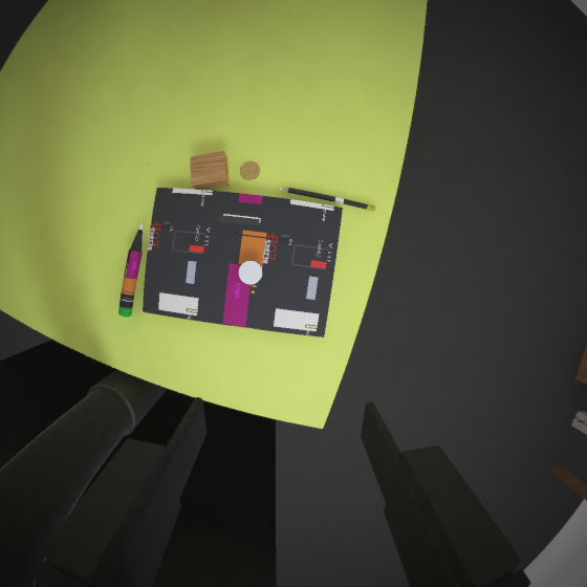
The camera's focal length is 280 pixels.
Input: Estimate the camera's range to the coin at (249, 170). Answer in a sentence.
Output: The coin at (249, 170) lies at roughly 0.326 m from the camera.
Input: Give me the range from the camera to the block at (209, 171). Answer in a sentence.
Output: The scene depth at the block at (209, 171) is 0.303 m.
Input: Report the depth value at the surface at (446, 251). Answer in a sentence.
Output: The range from the camera to the surface at (446, 251) is 1.029 m.
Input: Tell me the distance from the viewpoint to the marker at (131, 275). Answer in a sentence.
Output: From the viewpoint of this photo, the marker at (131, 275) is 0.317 m away.
